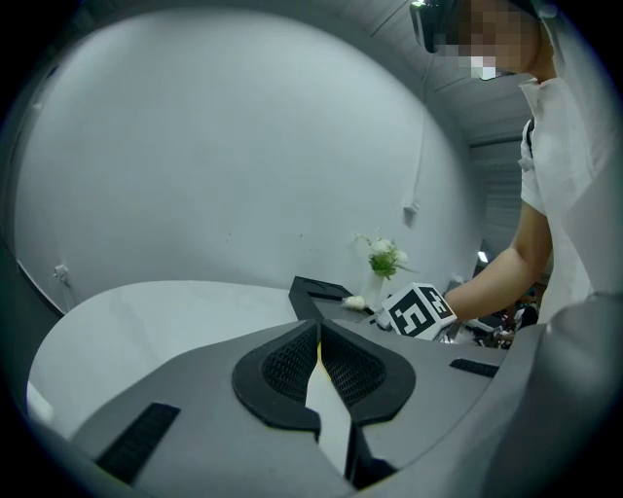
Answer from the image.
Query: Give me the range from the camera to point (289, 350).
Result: Depth: 2.8 in.
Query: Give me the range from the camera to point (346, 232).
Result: Depth: 24.0 in.
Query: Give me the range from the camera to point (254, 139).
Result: Depth: 16.7 in.
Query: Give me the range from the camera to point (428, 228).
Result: Depth: 32.3 in.
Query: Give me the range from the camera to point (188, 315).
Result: Depth: 8.9 in.
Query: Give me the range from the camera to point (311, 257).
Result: Depth: 22.8 in.
